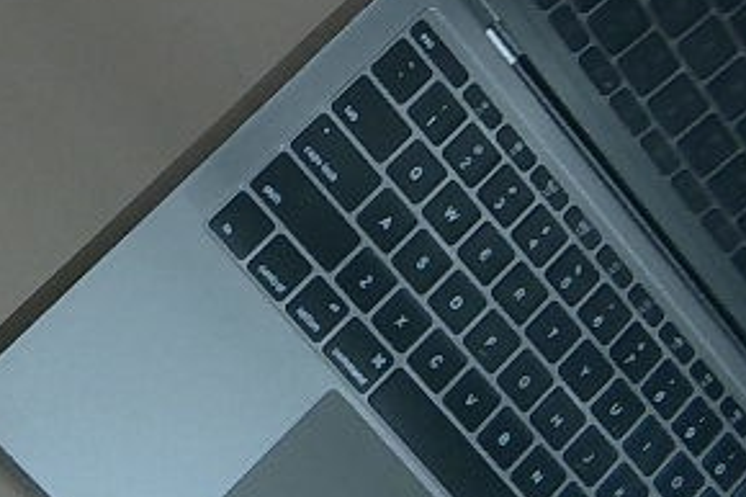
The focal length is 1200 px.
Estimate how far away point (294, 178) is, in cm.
39.5
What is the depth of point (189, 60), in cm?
38.8
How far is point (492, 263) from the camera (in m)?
0.413
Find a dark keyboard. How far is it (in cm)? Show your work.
Pixel: (407, 230)
Endpoints: (443, 486), (655, 302)
Size in pixels = sqrt((655 - 443)^2 + (486 - 302)^2) = 281 px
Real size ≈ 10.2 cm
Depth = focal length * real size / size in pixels = 1200 * 10.2 / 281 = 43.6 cm
